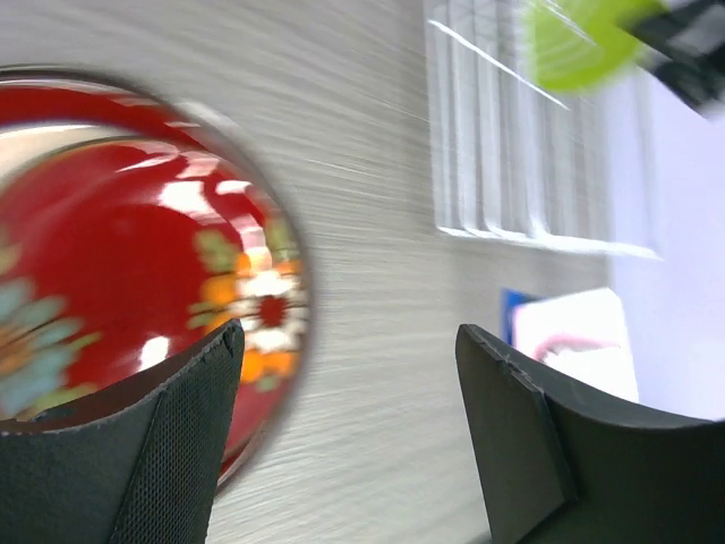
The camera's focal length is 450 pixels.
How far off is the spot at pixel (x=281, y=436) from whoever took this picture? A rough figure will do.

0.29 m

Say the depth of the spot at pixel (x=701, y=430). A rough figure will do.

0.04 m

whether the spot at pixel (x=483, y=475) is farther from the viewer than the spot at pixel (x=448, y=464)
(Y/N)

N

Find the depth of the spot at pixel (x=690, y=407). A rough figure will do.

0.70 m

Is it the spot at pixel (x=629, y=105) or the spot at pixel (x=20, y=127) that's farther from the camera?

the spot at pixel (x=629, y=105)

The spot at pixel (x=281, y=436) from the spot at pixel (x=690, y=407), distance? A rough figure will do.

0.72 m

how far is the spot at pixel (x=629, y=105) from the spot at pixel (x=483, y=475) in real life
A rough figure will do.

0.88 m

